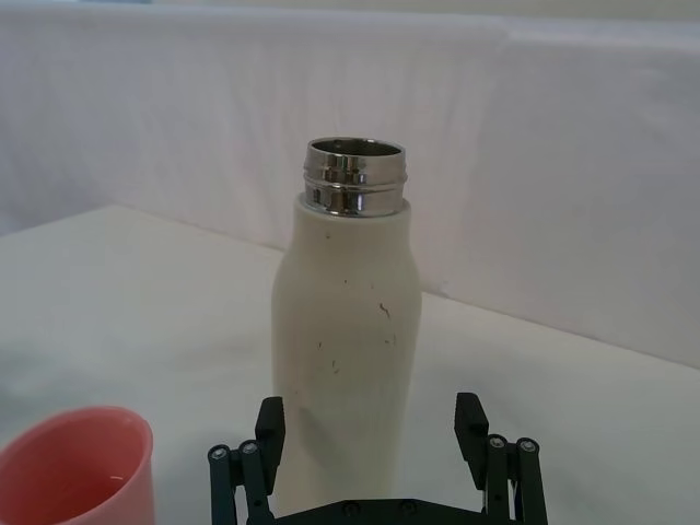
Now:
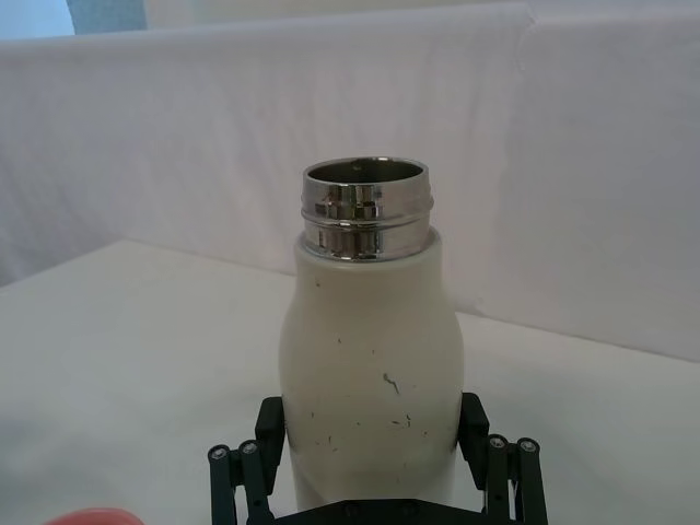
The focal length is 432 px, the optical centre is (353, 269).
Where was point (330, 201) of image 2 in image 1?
[328, 167]
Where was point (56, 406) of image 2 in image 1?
[54, 347]
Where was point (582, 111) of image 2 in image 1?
[545, 118]
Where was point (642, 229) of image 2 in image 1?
[589, 226]
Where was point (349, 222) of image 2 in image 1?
[340, 185]
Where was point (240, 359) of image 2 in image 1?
[225, 318]
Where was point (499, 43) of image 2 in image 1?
[478, 51]
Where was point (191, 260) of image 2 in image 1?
[181, 229]
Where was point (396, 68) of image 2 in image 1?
[386, 64]
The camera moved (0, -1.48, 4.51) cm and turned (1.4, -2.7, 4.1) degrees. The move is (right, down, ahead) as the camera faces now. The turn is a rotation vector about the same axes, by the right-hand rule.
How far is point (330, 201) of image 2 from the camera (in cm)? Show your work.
Same point in image 1: (328, 167)
Lens distortion: small
Corrected for the turn = (328, 167) rotated by (-1.4, 2.7, -4.1) degrees = (342, 180)
Parallax in y = 180 - 201 = -21 px
Pixels from centre = 180 - 269 = -89 px
Depth = (focal length * move down - pixels from centre * move ahead) / parallax = (432 * (-1.48) - (-89) * 4.51) / (-21) = (-639.36 - (-401.39)) / (-21) = -237.97 / (-21) = 11.3 cm
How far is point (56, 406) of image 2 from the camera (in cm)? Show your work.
Same point in image 1: (54, 347)
Lens distortion: small
Corrected for the turn = (54, 347) rotated by (-1.4, 2.7, -4.1) degrees = (88, 375)
Parallax in x = 88 - 56 = 32 px
Pixels from centre = 88 - 353 = -265 px
Depth = (focal length * move right - pixels from centre * move ahead) / parallax = (432 * 0 - (-265) * 4.51) / 32 = (0 - (-1195.15)) / 32 = 1195.15 / 32 = 37.3 cm
